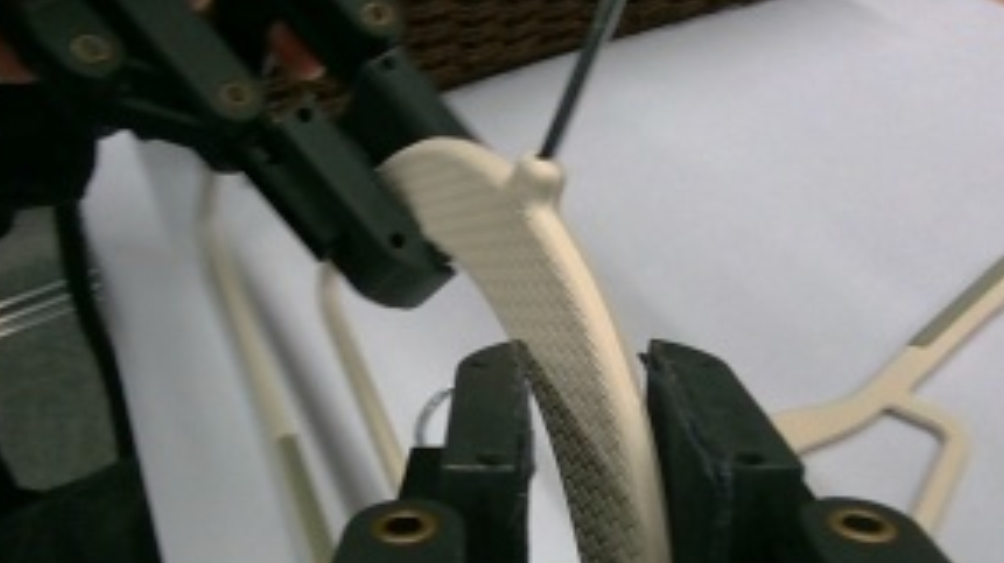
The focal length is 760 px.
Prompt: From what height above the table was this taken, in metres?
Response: around 0.200 metres

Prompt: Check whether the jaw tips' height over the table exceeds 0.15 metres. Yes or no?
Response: no

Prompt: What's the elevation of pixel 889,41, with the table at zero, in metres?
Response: around 0.000 metres

